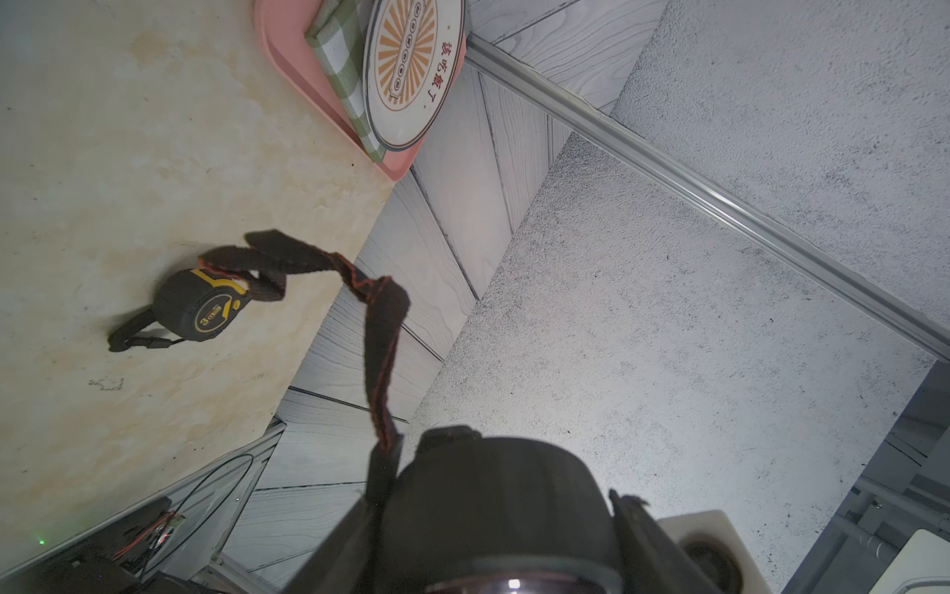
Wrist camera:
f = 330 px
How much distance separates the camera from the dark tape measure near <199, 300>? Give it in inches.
10.9 inches
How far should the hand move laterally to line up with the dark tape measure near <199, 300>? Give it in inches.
9.5 inches left
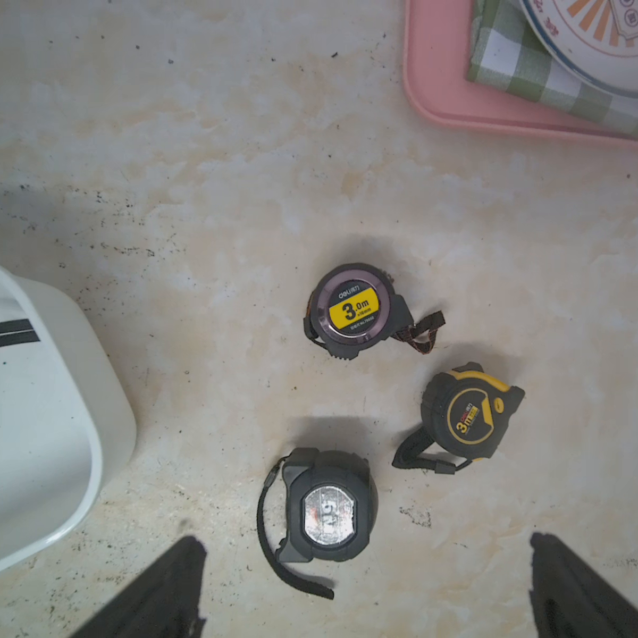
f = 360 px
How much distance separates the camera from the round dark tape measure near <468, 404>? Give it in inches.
10.1 inches
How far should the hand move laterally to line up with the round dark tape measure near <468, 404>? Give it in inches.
2.7 inches right
